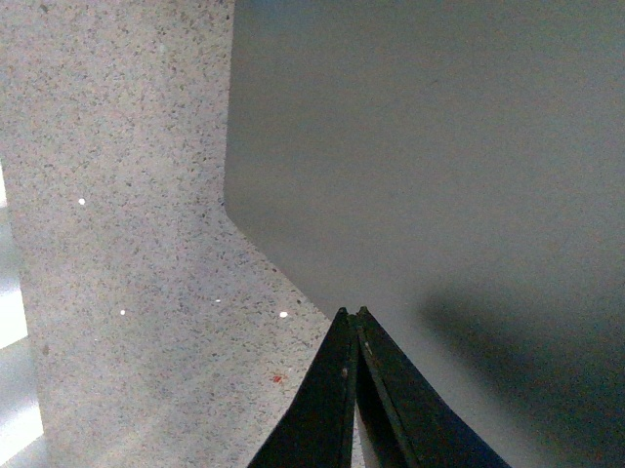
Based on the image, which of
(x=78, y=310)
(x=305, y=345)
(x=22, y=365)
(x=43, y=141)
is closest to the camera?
(x=305, y=345)

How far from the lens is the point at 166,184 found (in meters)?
0.26

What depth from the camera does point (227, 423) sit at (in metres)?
0.30

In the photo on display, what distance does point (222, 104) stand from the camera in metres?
0.22

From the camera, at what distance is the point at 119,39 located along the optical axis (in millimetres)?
241

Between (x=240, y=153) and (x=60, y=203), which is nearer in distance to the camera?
(x=240, y=153)

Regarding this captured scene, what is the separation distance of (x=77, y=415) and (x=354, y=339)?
432 millimetres

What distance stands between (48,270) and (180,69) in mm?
234

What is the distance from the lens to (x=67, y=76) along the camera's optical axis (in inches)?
10.58

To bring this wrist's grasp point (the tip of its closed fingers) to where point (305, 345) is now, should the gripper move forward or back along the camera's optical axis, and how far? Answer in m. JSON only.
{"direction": "forward", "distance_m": 0.146}

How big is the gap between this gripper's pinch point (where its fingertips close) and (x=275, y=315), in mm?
155

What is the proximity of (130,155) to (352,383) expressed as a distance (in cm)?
24.8

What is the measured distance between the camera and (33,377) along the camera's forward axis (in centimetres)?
41.3

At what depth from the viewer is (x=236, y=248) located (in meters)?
0.25

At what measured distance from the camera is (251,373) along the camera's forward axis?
275 millimetres

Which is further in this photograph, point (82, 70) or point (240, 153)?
point (82, 70)

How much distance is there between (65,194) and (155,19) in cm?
16.0

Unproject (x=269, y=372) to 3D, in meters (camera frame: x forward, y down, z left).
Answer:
(0.267, 0.091, 0.030)

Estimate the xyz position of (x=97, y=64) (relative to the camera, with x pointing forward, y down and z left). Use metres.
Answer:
(0.254, -0.116, 0.142)

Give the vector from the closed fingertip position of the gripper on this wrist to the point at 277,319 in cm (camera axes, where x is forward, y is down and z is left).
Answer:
(14.9, 3.0, 3.1)

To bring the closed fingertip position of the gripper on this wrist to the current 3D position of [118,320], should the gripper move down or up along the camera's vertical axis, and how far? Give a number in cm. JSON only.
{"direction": "down", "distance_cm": 4.5}

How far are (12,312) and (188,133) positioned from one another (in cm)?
29.0

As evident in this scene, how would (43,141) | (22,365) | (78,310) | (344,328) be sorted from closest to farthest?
(344,328) → (43,141) → (78,310) → (22,365)

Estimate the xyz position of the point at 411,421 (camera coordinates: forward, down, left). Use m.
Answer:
(0.064, 0.030, -0.016)

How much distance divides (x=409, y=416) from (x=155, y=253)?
0.25m

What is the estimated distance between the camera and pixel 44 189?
12.39 inches

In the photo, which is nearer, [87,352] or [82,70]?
[82,70]
